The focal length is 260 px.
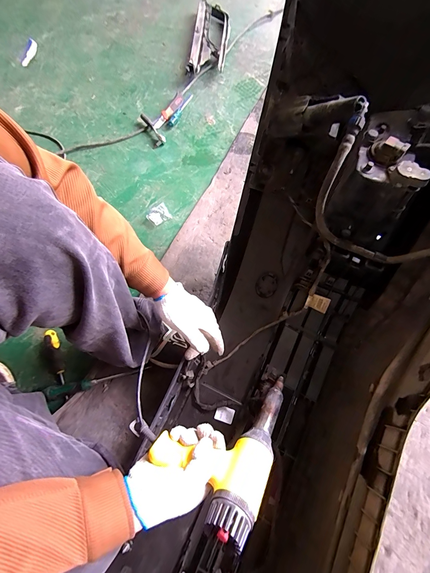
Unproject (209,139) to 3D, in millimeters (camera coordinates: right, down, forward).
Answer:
(-19, -526, 931)

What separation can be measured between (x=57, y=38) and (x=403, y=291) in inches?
63.33

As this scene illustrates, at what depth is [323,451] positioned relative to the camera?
0.538 metres

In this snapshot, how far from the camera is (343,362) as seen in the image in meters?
0.589

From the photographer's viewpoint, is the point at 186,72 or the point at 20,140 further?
the point at 186,72

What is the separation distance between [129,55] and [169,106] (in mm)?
387

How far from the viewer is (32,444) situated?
1.217 ft

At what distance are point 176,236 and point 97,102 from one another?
676 millimetres

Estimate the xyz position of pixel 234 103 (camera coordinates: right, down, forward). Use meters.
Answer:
(0.076, -0.710, 1.005)

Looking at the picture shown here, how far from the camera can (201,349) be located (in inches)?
17.84

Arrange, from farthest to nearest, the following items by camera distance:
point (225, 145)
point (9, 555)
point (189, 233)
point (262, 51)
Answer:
point (262, 51)
point (225, 145)
point (189, 233)
point (9, 555)

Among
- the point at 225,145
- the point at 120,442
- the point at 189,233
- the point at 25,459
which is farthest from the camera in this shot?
the point at 225,145

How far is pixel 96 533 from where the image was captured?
0.982 ft

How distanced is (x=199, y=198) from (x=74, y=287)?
614mm

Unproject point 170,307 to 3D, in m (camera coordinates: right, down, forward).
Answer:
(-0.082, 0.038, 0.472)

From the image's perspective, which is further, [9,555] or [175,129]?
[175,129]

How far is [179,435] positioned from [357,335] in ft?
1.416

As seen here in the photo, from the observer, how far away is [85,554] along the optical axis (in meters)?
0.294

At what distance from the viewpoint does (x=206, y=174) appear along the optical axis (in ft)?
2.845

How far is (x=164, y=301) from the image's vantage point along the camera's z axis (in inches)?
18.51

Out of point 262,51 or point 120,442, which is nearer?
point 120,442

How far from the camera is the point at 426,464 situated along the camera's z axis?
1.862ft

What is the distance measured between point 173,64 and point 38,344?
1.165 metres
